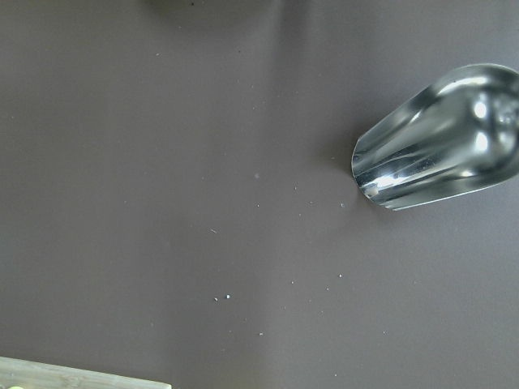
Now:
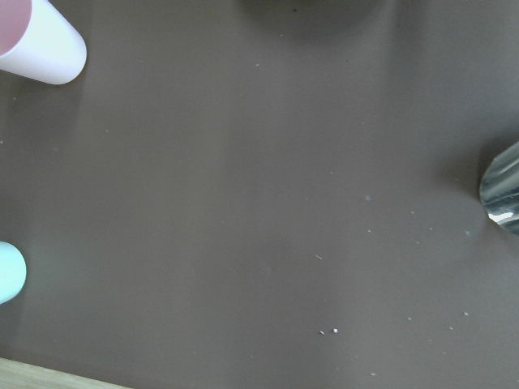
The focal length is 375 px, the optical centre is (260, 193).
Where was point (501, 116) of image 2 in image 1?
[370, 102]
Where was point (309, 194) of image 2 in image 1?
[205, 173]
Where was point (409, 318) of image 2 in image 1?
[293, 282]
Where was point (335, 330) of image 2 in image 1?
[228, 296]
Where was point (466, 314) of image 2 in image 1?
[341, 276]
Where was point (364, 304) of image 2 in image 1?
[254, 271]
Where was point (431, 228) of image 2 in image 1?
[311, 202]
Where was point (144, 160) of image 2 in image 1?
[51, 143]
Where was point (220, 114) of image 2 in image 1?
[123, 99]
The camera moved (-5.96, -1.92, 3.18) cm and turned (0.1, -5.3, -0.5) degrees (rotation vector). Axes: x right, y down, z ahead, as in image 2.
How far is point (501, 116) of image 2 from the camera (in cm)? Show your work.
Match in image 1: (370, 102)
Lens distortion: small
Corrected for the turn = (370, 102) rotated by (-0.1, 5.3, 0.5) degrees = (410, 101)
Shift in x = 410 - 501 = -91 px
Pixels from centre = 410 - 260 = 150 px
Depth = (focal length × move right - pixels from centre × move ahead) / shift = (375 × (-5.96) - 150 × 3.18) / (-91) = (-2235 - 477) / (-91) = -2712 / (-91) = 29.8 cm
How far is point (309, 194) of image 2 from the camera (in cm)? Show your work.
Match in image 1: (205, 173)
Lens distortion: small
Corrected for the turn = (205, 173) rotated by (-0.1, 5.3, 0.5) degrees = (240, 174)
Shift in x = 240 - 309 = -69 px
Pixels from centre = 240 - 260 = -20 px
Depth = (focal length × move right - pixels from centre × move ahead) / shift = (375 × (-5.96) - (-20) × 3.18) / (-69) = (-2235 - (-63.6)) / (-69) = -2171.4 / (-69) = 31.5 cm
